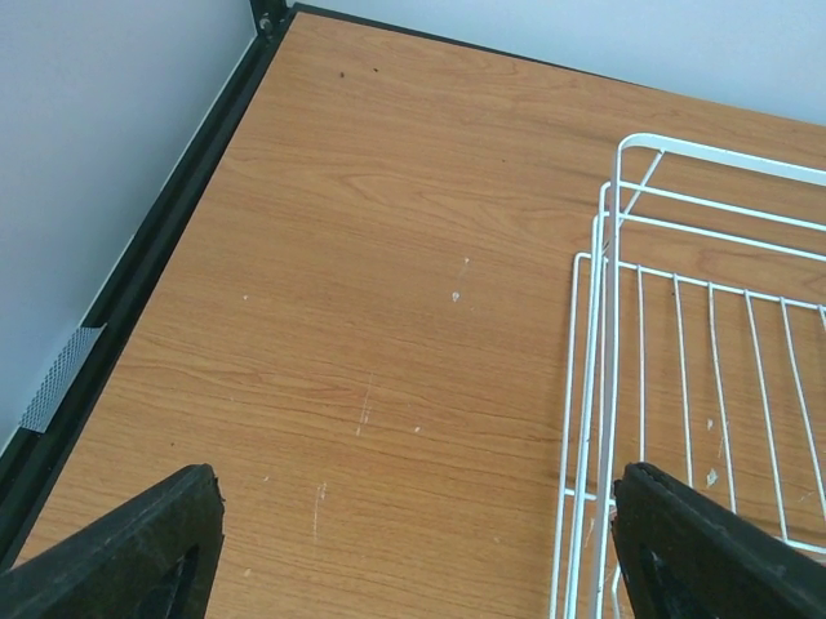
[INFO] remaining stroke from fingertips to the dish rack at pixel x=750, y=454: 8.4 inches
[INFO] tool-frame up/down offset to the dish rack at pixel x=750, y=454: 6.7 inches down
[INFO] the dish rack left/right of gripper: right
